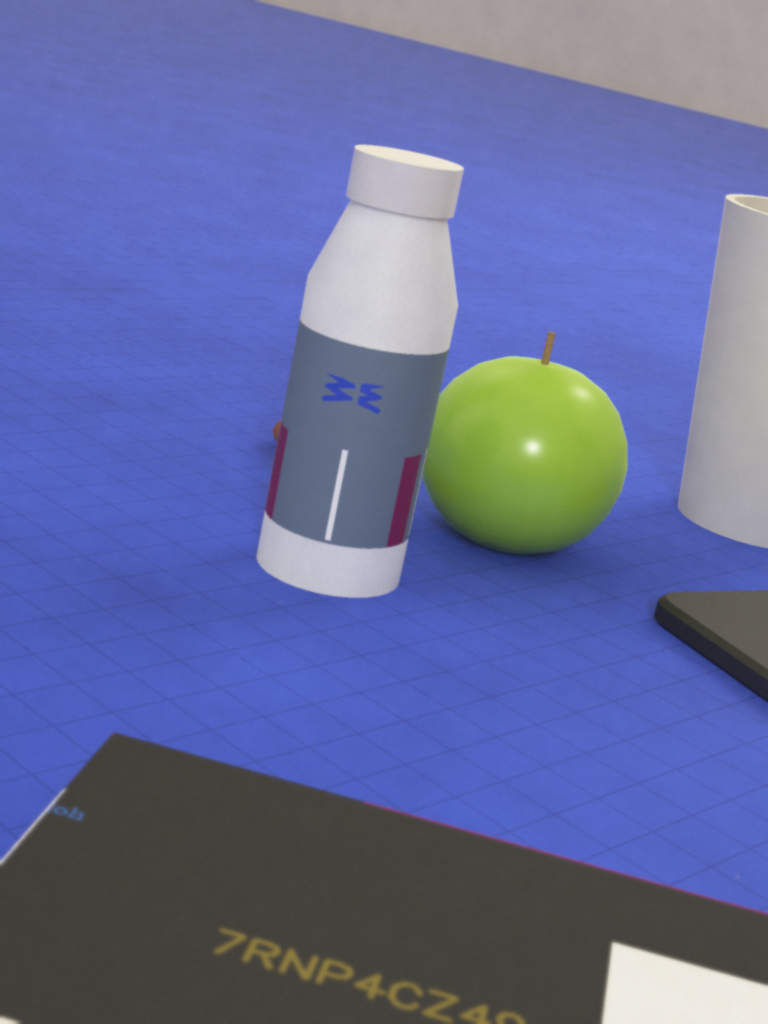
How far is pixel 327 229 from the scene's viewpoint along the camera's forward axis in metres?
1.048

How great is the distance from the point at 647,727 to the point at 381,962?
0.597 feet

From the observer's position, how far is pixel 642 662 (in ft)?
1.502

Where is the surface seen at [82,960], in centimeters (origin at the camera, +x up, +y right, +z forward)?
(-6.4, -4.3, 23.5)

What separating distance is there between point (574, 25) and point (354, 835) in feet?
11.268

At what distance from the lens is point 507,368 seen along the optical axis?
505 millimetres

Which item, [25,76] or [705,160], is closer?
[25,76]

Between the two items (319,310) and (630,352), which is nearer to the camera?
(319,310)

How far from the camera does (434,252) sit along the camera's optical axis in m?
0.438

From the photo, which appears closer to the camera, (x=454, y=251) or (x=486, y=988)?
(x=486, y=988)

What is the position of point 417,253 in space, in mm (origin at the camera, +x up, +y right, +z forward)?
(69, 9, 435)

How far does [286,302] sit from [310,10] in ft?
11.292

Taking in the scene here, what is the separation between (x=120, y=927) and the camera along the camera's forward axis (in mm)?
244

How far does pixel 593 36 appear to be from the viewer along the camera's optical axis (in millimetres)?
3478

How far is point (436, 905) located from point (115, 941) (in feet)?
0.180

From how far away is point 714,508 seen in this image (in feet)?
1.923

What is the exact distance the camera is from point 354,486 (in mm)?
449
